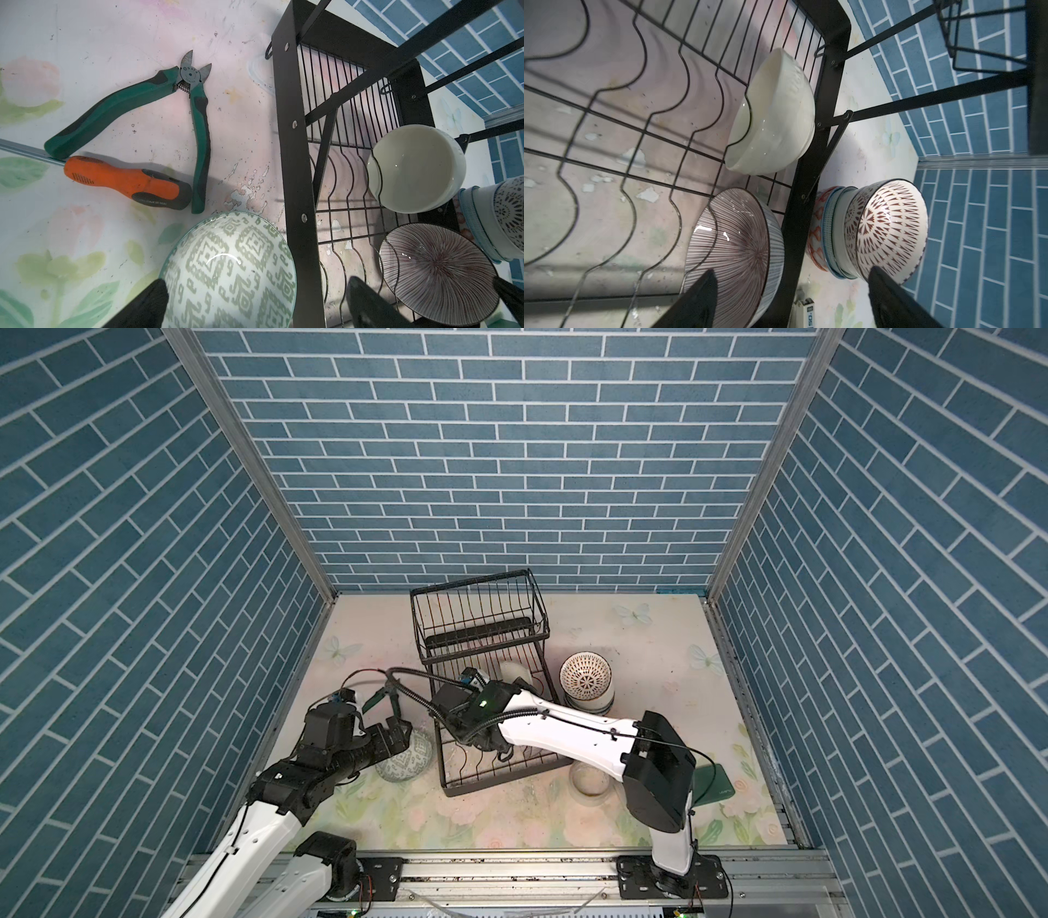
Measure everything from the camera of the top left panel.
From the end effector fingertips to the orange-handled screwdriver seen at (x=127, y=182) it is fourteen centimetres.
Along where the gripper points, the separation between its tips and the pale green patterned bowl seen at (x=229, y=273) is seven centimetres.
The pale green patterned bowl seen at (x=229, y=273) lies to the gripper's left.
